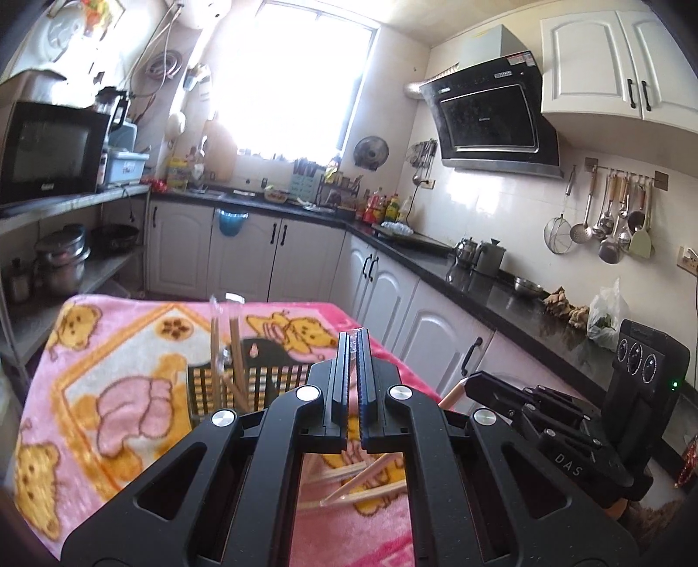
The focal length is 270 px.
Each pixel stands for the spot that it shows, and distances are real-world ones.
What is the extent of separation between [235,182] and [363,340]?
6.860 feet

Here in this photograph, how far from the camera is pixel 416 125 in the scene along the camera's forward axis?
206.2cm

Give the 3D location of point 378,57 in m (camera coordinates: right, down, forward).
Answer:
(0.272, -1.995, 1.812)

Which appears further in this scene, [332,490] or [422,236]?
[422,236]

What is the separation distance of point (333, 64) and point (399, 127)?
84.0 cm

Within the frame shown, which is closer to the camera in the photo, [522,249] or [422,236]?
[522,249]

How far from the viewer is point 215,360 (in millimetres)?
278

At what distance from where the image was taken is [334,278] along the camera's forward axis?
1776 millimetres

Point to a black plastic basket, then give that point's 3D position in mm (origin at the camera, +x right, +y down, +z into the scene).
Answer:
(262,384), at (-116, 143, 330)

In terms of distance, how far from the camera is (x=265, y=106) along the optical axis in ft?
5.842

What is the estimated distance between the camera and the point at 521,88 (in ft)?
2.532

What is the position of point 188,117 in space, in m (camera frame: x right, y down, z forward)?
(-1.210, -1.213, 1.499)

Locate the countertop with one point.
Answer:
(502, 297)

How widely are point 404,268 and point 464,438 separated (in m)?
1.031

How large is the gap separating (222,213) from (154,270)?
1.994 ft

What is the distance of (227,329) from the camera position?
0.284m

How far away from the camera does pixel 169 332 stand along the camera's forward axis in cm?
47.8

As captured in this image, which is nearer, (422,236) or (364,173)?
(422,236)

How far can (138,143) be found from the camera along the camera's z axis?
1200 millimetres
